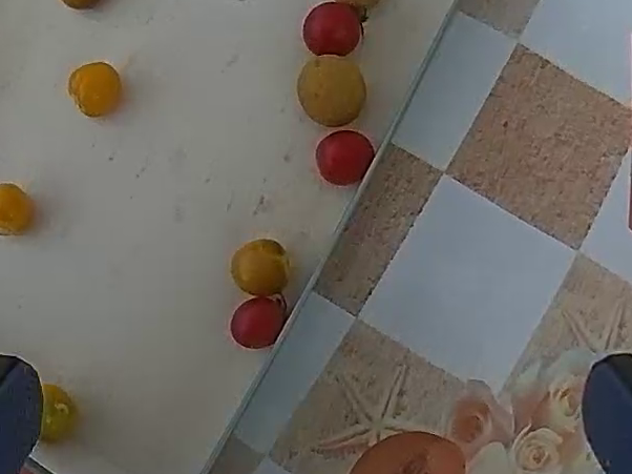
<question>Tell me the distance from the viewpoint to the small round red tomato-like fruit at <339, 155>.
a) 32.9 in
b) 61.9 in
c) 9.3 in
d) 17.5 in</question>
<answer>c</answer>
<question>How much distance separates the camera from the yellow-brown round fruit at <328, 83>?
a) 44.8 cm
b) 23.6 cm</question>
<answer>b</answer>
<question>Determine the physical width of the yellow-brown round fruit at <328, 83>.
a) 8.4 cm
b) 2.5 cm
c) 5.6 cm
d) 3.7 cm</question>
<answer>b</answer>
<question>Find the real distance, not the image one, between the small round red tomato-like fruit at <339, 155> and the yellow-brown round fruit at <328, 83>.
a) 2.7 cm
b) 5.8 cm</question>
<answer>a</answer>
